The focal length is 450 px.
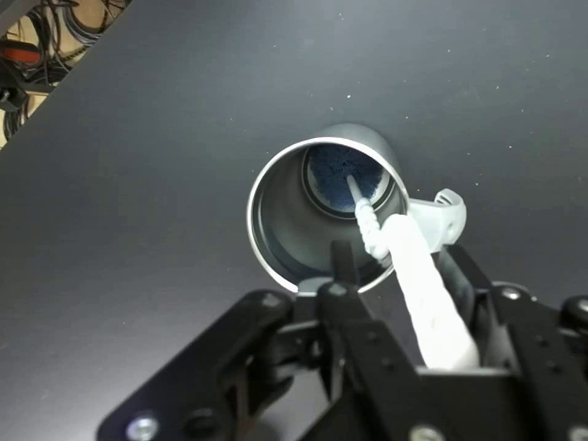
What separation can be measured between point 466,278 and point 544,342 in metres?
0.047

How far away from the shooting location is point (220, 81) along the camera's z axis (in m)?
0.456

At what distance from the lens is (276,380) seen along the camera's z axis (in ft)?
0.393

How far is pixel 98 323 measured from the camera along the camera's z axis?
538mm

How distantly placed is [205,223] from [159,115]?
0.121 m

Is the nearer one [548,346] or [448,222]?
[548,346]

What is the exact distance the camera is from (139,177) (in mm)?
491

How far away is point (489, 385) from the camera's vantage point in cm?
9.1

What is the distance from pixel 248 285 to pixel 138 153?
184 mm

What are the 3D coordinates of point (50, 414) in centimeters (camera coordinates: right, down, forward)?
(-30.4, 24.3, 57.8)

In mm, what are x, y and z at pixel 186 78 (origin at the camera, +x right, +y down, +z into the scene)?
(-108, -143, 461)

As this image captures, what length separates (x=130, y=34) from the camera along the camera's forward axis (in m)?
0.462

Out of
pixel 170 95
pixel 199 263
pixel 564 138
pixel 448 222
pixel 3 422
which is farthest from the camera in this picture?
pixel 3 422

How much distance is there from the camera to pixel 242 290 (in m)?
0.500

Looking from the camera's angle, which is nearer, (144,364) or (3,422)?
(144,364)

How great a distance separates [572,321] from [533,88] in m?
0.363

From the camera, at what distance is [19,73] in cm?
60.8

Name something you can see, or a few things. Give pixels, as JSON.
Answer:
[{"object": "blue bristles", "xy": [335, 168]}]
